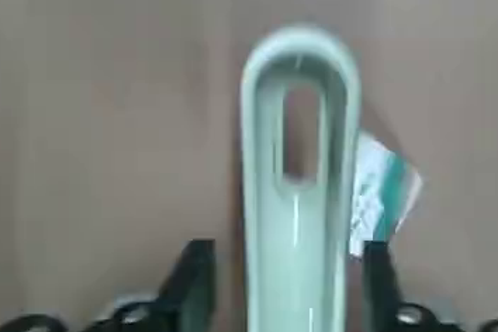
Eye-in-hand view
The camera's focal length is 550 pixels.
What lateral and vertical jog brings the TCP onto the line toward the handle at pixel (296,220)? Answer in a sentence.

Relative to where the gripper currently aims, the handle at pixel (296,220) lies 0.1 in right and 0.5 in up.

